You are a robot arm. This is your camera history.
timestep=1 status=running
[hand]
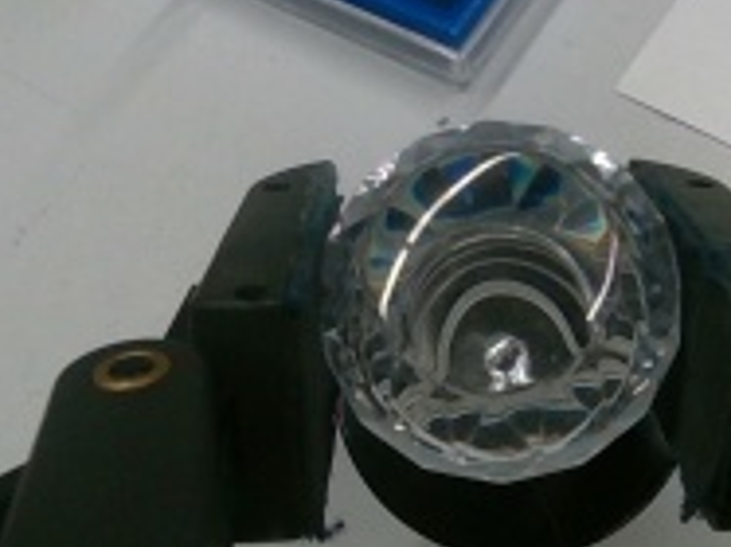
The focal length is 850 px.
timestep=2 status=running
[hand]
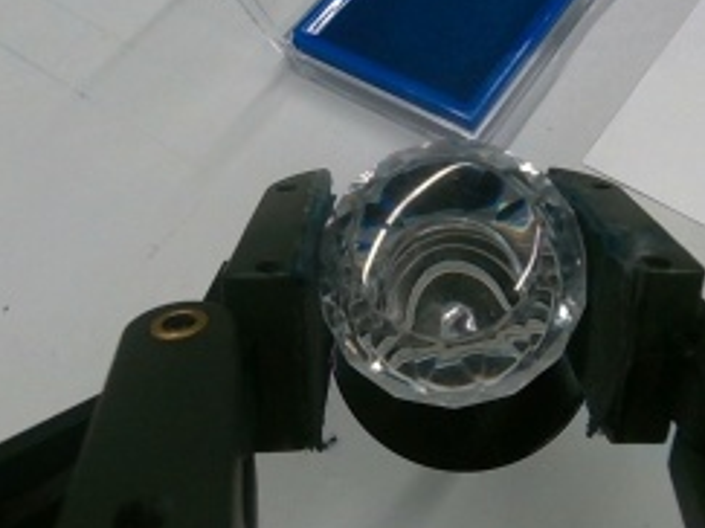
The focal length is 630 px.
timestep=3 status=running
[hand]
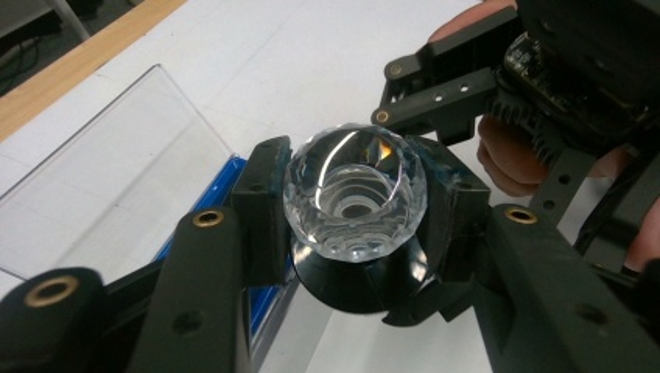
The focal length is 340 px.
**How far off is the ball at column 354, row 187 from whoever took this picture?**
96 millimetres.

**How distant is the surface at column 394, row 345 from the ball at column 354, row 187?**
142 millimetres.

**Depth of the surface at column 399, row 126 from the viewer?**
140 millimetres.

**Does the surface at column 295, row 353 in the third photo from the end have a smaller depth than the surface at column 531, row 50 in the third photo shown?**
Yes.

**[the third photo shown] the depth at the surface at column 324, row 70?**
349 millimetres.

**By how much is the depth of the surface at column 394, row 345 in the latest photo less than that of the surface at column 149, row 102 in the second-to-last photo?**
65 millimetres.

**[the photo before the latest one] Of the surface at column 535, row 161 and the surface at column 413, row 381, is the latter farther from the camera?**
No.

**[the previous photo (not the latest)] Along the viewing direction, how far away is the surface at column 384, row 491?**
180 millimetres.

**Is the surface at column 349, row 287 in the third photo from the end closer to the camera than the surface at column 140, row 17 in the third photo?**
Yes.

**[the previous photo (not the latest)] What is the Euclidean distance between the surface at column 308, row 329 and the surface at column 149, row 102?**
207 millimetres.

